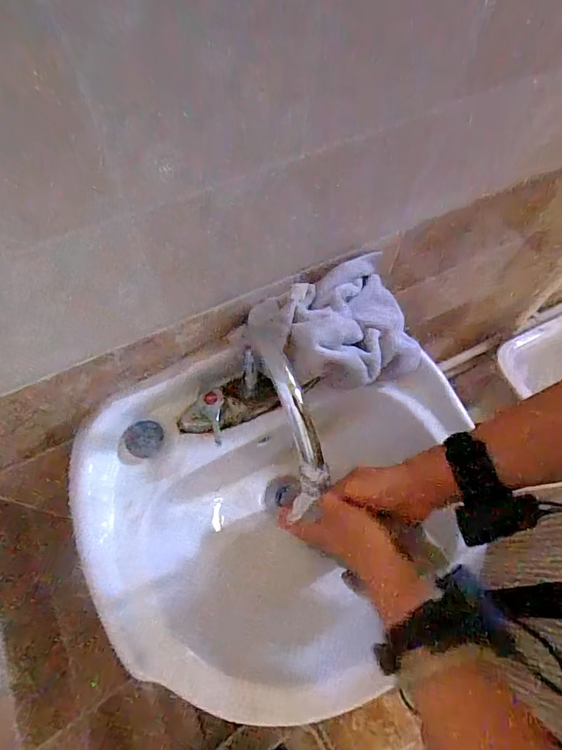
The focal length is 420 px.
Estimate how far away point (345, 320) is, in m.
0.438
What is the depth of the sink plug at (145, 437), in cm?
49.2
